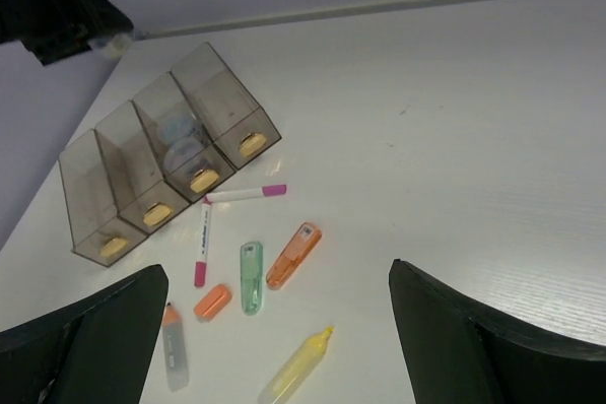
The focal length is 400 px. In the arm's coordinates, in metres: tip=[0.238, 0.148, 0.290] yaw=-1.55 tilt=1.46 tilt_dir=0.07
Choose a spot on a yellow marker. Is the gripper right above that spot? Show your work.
Yellow marker: at (311, 353)
Spot straight below the gripper: (403, 391)
Error right in the picture ≈ -0.081 m
Error up in the picture ≈ 0.040 m
Picture right, in the arm's axes = (cos(yaw), sin(yaw)) = (cos(-1.55), sin(-1.55)) = (0.021, -1.000)
Picture up, in the arm's axes = (-sin(yaw), cos(yaw)) = (1.000, 0.021)
Move = error right * picture right + error up * picture up = -0.081 * (0.021, -1.000) + 0.040 * (1.000, 0.021) = (0.038, 0.082) m
Target = tip + move = (0.238, 0.148) + (0.038, 0.082) = (0.276, 0.230) m
Length of the move = sqrt(0.038^2 + 0.082^2) = 0.090 m
Lined up (within 0.02 m)? 0.090 >= 0.02, so no
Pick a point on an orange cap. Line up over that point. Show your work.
Orange cap: at (220, 295)
Spot straight below the gripper: (403, 391)
Error right in the picture ≈ -0.188 m
Error up in the picture ≈ 0.116 m
Picture right, in the arm's axes = (cos(yaw), sin(yaw)) = (cos(-1.55), sin(-1.55)) = (0.021, -1.000)
Picture up, in the arm's axes = (-sin(yaw), cos(yaw)) = (1.000, 0.021)
Move = error right * picture right + error up * picture up = -0.188 * (0.021, -1.000) + 0.116 * (1.000, 0.021) = (0.112, 0.190) m
Target = tip + move = (0.238, 0.148) + (0.112, 0.190) = (0.350, 0.338) m
Length of the move = sqrt(0.112^2 + 0.190^2) = 0.221 m
Lined up already (within 0.02 m)? 0.221 >= 0.02, so no
